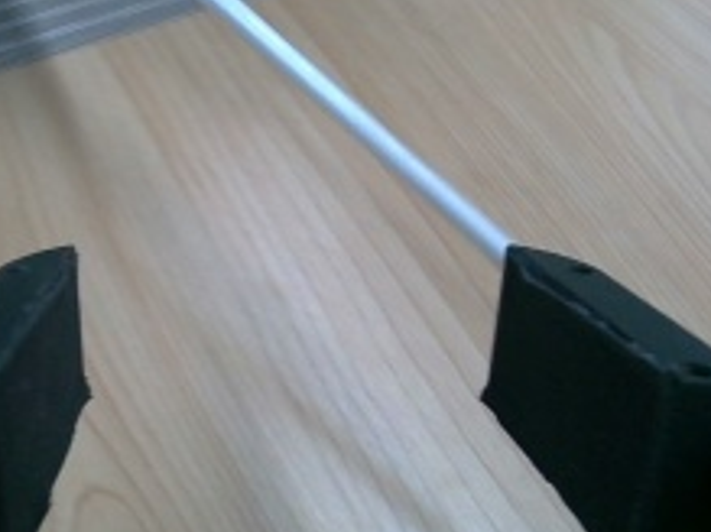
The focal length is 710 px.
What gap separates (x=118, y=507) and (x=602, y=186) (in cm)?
17.9

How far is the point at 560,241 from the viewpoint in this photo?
0.757 ft

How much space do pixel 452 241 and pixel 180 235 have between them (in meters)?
0.084

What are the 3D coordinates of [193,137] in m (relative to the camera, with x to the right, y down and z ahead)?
(-0.056, -0.044, 0.235)

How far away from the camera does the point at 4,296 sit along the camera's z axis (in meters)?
0.084

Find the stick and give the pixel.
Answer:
(303, 69)

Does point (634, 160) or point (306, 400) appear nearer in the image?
point (306, 400)

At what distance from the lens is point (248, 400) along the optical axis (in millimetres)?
187

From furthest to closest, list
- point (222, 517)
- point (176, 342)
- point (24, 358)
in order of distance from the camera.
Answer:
point (176, 342), point (222, 517), point (24, 358)

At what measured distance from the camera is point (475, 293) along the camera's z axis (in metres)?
0.216

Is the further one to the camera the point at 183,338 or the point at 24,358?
the point at 183,338

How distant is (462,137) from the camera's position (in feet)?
0.821

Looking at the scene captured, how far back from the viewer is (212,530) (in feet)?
0.551

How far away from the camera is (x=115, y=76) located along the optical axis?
0.811ft

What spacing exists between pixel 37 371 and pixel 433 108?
0.655 feet

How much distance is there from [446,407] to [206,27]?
17.0 cm

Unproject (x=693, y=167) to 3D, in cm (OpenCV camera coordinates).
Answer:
(10.9, -3.3, 25.5)

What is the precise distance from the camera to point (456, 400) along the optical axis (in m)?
0.196
